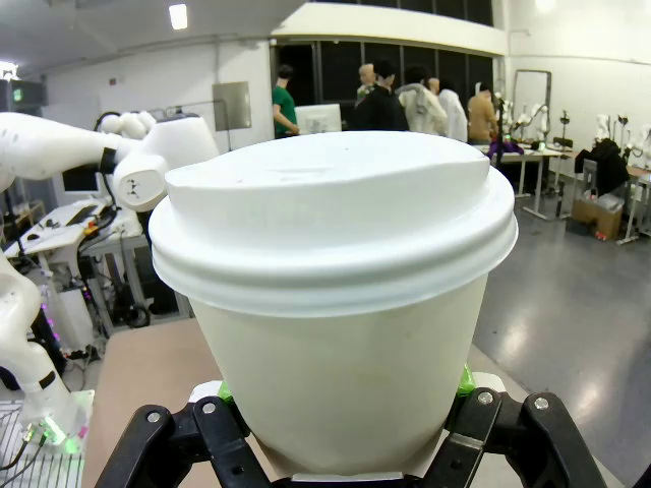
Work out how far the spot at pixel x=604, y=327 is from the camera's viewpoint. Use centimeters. Approximately 208.2 cm
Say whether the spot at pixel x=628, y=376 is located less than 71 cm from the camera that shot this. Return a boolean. False
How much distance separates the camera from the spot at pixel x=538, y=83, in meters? Approximately 5.221 m
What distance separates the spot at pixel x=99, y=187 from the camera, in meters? Approximately 2.401 m
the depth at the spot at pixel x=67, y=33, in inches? Approximately 112.9 in
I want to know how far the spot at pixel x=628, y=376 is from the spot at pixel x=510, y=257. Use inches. Approximately 67.6 in
